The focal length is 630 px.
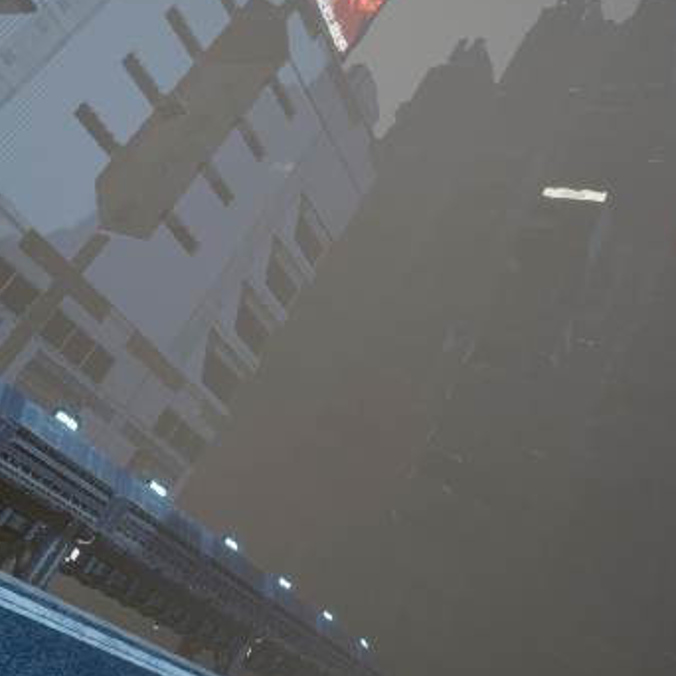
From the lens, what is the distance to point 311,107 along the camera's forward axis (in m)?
64.2

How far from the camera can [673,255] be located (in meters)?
66.7

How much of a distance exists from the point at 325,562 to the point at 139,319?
1101 inches

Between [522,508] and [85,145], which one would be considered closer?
[85,145]

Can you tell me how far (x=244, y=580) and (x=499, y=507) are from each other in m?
34.3

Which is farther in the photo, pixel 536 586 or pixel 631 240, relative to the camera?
pixel 631 240

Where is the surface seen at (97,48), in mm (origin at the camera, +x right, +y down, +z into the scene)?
(-18049, -21866, 42766)

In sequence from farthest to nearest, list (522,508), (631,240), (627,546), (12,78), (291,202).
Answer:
(631,240)
(291,202)
(522,508)
(627,546)
(12,78)

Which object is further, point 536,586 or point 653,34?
point 653,34

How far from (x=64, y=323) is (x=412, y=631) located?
36.9m

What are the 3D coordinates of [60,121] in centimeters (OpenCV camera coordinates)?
(-2038, -1583, 4201)

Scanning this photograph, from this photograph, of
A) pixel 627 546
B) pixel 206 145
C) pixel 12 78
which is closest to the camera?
pixel 12 78

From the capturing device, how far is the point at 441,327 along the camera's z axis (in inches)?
2816

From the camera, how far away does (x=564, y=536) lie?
2285 inches

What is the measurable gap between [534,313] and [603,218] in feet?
38.9

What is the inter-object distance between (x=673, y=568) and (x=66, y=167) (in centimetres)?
5098

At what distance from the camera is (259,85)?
58772mm

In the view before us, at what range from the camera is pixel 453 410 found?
62.6m

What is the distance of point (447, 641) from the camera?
184ft

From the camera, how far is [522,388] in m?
61.4

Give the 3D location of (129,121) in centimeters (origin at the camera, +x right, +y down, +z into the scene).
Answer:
(-1669, -1735, 4683)

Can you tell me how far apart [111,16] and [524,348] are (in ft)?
152

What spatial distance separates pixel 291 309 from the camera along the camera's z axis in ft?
251
